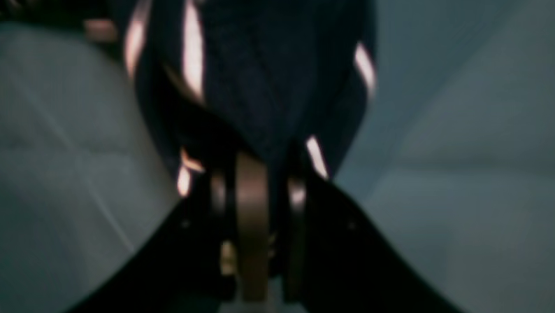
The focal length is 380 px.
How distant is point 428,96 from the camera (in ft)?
0.460

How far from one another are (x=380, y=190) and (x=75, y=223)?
0.167 meters

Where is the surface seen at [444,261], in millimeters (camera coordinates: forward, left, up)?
(135, -59, -37)

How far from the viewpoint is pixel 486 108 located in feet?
0.436

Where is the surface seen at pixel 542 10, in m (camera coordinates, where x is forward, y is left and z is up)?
(0.128, -0.085, 0.047)

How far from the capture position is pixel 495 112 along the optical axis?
0.432ft

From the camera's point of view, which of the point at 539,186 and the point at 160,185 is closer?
the point at 539,186

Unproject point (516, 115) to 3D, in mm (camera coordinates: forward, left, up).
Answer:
(129, -79, 13)

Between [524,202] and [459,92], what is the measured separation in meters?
0.042

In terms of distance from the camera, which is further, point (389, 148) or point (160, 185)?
point (160, 185)

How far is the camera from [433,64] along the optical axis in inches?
5.53

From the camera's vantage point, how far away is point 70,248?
0.694ft

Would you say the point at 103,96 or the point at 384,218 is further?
the point at 103,96

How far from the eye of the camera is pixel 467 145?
13.5 cm

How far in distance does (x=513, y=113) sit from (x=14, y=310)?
28.6cm

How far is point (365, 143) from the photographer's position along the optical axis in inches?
5.61

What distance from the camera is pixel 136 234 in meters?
0.192

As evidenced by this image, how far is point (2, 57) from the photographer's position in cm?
22.7

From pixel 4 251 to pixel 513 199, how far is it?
0.275 metres

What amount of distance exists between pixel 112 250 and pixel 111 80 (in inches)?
3.51

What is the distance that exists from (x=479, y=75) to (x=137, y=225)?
6.47 inches
